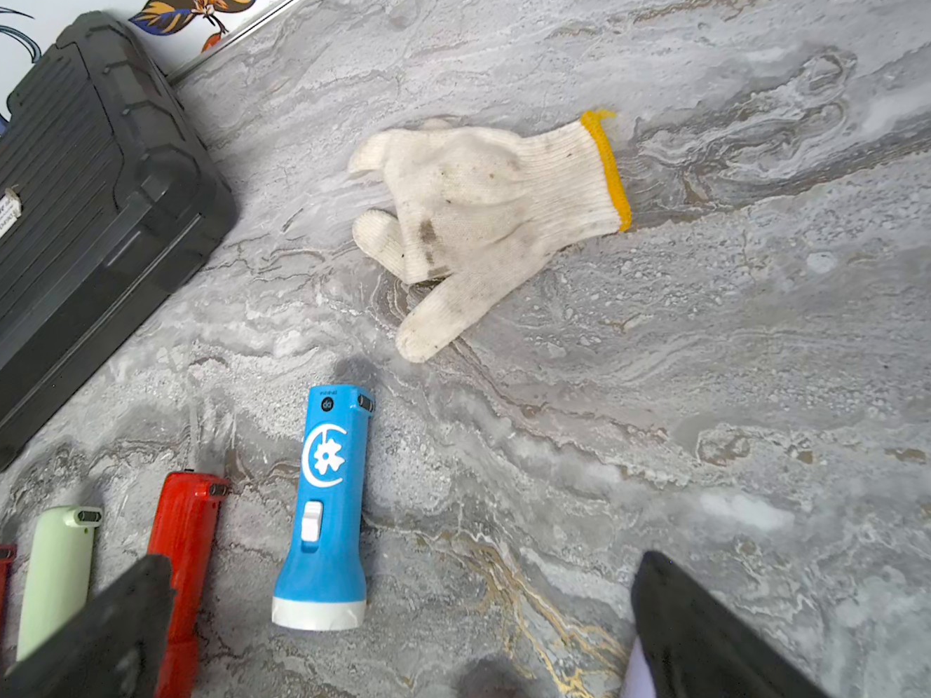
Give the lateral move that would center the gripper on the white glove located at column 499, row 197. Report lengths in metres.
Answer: right: 0.053 metres
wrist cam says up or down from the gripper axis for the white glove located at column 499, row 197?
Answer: up
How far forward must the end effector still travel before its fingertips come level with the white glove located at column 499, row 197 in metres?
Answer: 0.216 metres
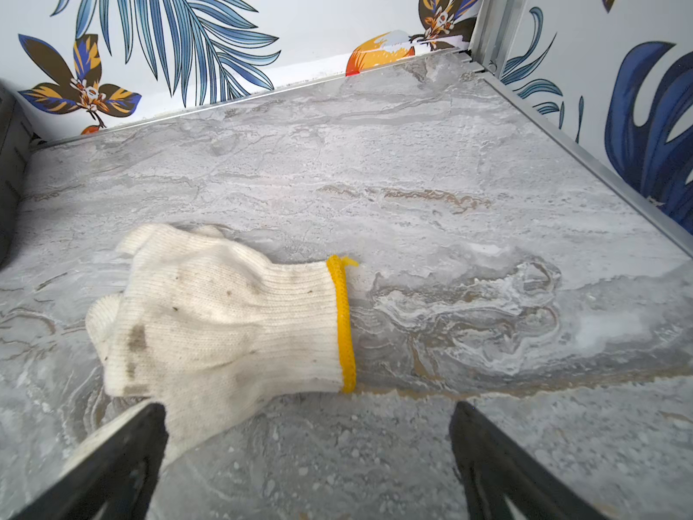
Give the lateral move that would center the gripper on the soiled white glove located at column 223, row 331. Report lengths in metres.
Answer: left: 0.048 metres
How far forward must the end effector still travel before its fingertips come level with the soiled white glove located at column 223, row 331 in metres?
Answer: 0.060 metres
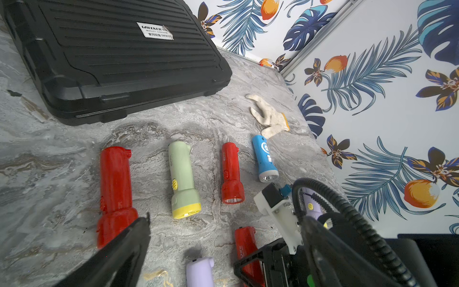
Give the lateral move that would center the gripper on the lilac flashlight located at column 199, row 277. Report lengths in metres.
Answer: left: 0.036 metres
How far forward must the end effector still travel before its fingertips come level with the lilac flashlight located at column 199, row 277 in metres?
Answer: 0.053 metres
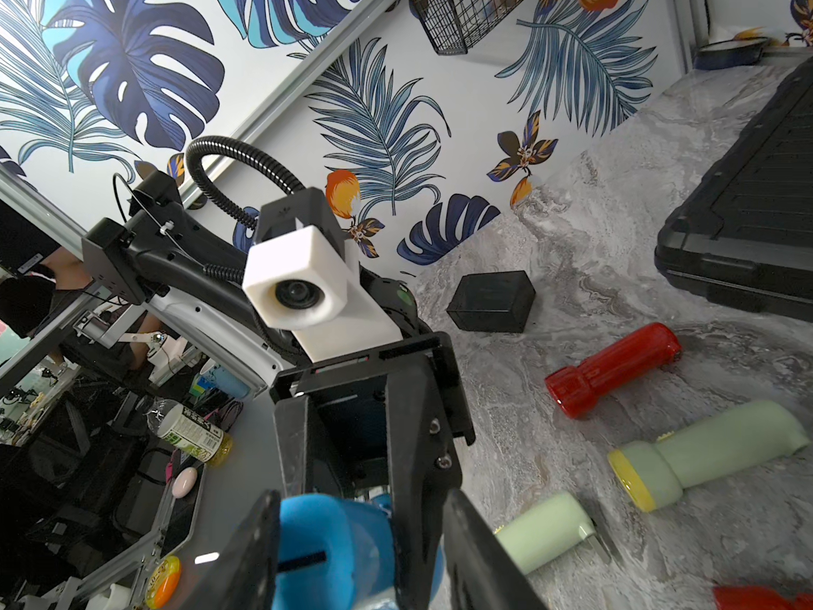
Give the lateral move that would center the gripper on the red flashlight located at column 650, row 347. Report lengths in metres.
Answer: right: 0.278 metres
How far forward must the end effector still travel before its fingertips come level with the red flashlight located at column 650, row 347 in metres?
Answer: 0.238 metres
